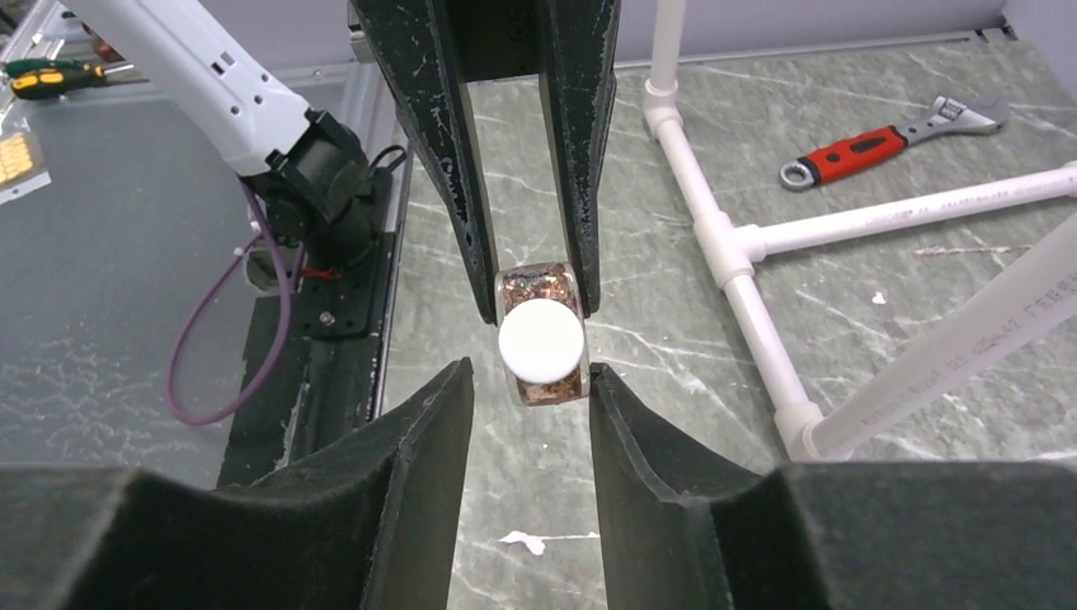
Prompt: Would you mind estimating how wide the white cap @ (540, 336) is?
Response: About 2 cm.

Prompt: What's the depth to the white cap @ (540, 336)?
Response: Estimated at 12 cm.

